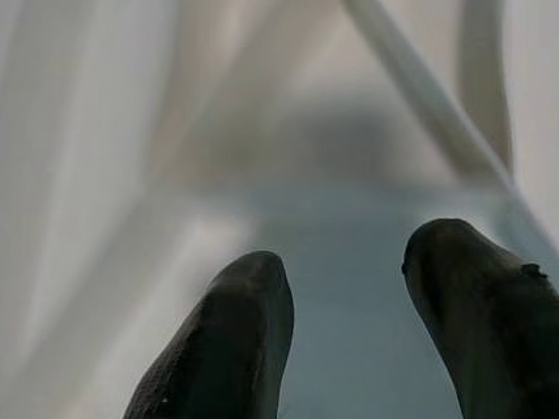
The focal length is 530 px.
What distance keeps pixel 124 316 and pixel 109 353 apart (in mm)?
14

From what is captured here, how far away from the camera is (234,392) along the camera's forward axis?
2.53 inches

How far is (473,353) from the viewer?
0.238ft

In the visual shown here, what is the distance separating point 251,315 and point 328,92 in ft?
0.39

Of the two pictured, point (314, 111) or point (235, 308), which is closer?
point (235, 308)

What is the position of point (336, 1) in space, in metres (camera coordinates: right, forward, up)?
(0.020, 0.182, 0.073)

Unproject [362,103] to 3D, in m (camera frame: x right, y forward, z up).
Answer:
(0.027, 0.171, 0.035)

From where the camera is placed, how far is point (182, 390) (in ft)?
0.21

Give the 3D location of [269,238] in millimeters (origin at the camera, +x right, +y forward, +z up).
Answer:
(-3, 174, -9)

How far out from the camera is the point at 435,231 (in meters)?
0.09

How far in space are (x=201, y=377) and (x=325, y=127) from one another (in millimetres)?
122

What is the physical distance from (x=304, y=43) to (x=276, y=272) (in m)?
0.12

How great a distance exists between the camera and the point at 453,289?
8.1 cm

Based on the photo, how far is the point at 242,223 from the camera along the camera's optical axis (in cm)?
18.1

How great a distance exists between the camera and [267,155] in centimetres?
18.2

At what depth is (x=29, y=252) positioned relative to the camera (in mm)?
216

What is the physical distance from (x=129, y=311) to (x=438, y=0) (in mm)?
148

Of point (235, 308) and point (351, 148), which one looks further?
point (351, 148)

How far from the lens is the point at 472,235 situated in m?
0.09

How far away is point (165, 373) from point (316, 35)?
0.471ft
